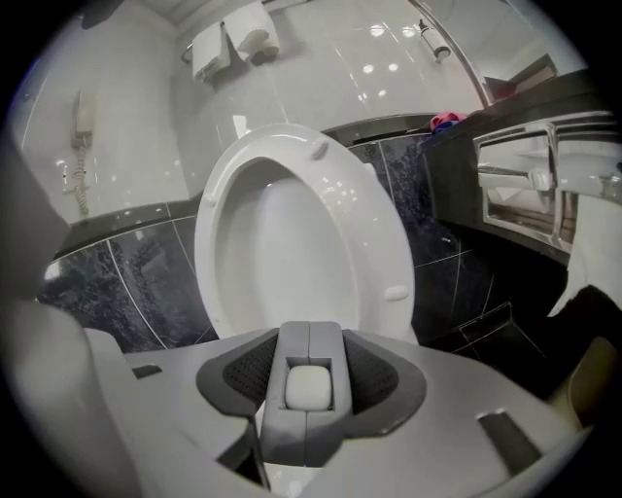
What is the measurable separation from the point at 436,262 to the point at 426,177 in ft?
0.90

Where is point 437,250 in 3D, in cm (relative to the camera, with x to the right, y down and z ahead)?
(40.9, 0.1, 39.2)

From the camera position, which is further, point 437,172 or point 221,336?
point 437,172

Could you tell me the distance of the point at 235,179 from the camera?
7.73 inches

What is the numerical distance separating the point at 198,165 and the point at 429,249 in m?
0.85

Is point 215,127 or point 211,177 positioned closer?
point 211,177

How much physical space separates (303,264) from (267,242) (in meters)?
0.07

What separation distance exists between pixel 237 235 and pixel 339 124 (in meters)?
0.39

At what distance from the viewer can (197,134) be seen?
0.37 m

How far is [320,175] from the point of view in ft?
0.54

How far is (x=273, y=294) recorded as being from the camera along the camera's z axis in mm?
244

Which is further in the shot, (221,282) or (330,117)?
(330,117)

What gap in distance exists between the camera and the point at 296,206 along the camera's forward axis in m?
0.21

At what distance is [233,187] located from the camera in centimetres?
20.1

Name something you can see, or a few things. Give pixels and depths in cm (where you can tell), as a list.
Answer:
- white cap (311, 384)
- raised seat (293, 233): 22.2 cm

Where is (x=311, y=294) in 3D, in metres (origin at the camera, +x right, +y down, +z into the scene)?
(-0.002, 0.069, 0.224)

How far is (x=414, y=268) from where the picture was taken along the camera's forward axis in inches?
16.75

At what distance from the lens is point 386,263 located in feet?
0.52
